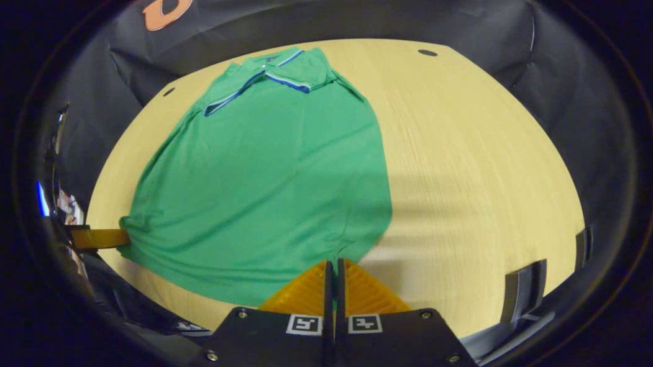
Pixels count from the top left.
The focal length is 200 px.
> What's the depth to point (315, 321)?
About 6.4 centimeters.
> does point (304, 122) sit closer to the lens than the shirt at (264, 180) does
Nope.
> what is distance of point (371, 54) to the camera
About 37.0 centimeters.
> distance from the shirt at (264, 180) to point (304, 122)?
About 10.5 centimeters.
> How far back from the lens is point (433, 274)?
About 13.6 centimeters.
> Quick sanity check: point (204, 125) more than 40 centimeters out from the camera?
Nope.
